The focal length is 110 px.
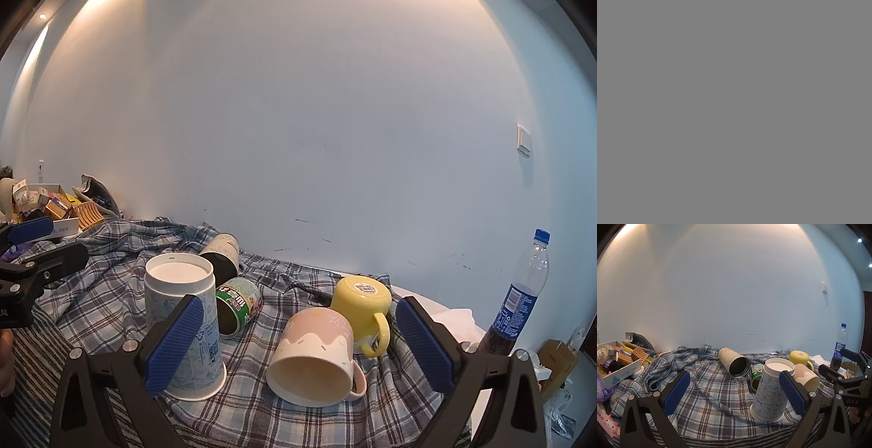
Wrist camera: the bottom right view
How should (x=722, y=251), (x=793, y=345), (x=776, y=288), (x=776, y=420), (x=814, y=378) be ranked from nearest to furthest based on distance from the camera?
(x=776, y=420), (x=814, y=378), (x=722, y=251), (x=776, y=288), (x=793, y=345)

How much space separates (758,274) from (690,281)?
36.5 cm

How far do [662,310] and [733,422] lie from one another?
22.80 inches

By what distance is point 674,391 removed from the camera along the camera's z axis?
0.071 m

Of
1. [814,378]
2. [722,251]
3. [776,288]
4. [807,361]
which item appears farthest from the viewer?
[776,288]

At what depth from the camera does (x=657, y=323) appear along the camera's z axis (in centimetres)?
47.1

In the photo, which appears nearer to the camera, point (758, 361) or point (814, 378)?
point (814, 378)

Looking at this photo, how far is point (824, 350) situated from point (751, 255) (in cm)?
102.2

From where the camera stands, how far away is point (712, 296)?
19.85 inches

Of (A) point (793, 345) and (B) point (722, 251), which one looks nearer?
(B) point (722, 251)

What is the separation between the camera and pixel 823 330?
70.2 centimetres

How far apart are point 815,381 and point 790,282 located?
0.601m

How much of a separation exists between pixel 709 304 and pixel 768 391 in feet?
1.539

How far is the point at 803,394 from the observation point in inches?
2.48

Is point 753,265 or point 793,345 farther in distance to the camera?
point 793,345

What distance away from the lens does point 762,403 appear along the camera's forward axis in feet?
0.570

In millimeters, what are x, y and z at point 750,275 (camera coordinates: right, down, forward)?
(85, -328, 510)

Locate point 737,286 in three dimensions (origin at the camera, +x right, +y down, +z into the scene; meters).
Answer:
(0.018, -0.260, 0.513)

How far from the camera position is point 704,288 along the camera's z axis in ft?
1.593

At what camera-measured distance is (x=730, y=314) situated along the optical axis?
0.542 m

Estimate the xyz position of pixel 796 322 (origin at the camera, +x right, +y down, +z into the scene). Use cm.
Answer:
(41.1, -9.2, 62.6)

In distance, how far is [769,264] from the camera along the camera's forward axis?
1.670ft

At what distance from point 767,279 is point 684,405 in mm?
672
